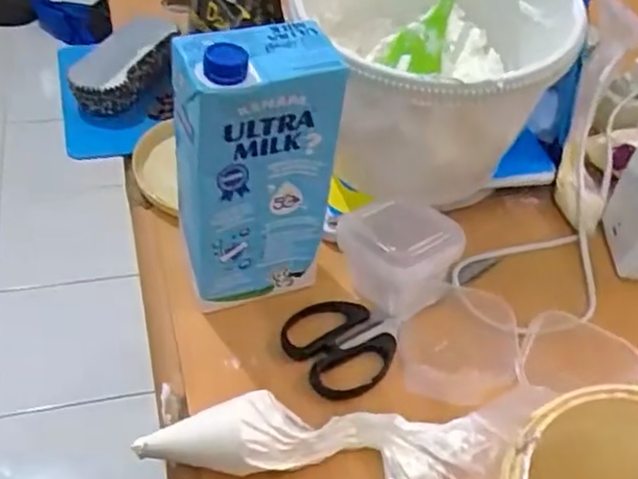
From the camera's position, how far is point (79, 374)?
5.014ft

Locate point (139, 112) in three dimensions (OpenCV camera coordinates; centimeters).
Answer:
(-17.3, -12.2, 64.5)

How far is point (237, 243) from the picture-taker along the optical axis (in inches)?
18.16

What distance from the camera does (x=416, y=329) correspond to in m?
0.507

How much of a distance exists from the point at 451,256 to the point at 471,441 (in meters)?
0.134

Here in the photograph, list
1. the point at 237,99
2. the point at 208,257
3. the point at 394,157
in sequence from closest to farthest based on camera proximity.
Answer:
the point at 237,99
the point at 208,257
the point at 394,157

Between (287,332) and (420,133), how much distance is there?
17.2 cm

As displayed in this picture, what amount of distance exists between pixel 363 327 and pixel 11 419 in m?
0.935

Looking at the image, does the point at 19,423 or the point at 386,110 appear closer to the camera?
the point at 386,110

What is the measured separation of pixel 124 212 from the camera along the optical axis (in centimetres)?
194.2

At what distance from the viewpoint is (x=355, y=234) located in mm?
511

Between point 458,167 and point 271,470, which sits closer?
point 271,470

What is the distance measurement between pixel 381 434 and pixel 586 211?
0.975ft

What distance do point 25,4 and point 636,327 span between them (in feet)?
6.425

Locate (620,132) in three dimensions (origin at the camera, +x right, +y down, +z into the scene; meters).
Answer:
(0.294, -0.104, 0.674)

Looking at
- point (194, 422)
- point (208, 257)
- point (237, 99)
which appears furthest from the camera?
point (208, 257)

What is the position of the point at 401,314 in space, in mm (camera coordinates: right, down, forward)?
(62, 56, 511)

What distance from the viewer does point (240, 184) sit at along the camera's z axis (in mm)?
425

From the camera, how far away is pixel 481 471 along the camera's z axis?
418 millimetres

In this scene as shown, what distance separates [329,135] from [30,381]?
52.64 inches

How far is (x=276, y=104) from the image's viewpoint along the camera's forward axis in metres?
0.388

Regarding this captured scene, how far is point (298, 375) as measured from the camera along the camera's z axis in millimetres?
475

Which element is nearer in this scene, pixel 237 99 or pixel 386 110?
pixel 237 99
